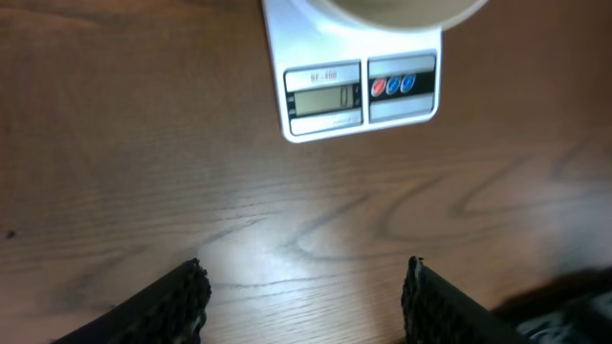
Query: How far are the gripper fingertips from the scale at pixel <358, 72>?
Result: That's about 21.2 cm.
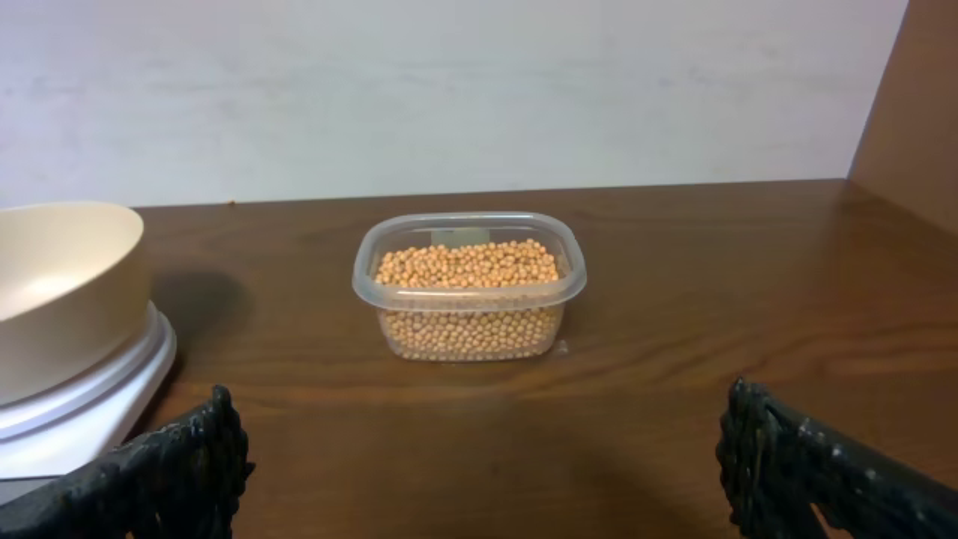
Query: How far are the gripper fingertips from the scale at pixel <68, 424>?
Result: That's about 30.3 cm.
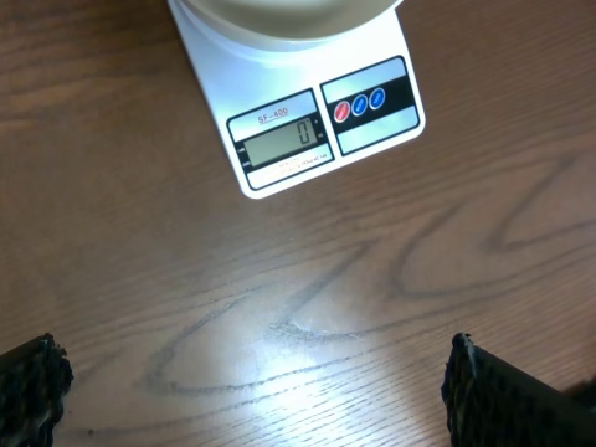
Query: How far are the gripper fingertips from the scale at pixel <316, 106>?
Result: That's about 23.5 cm.
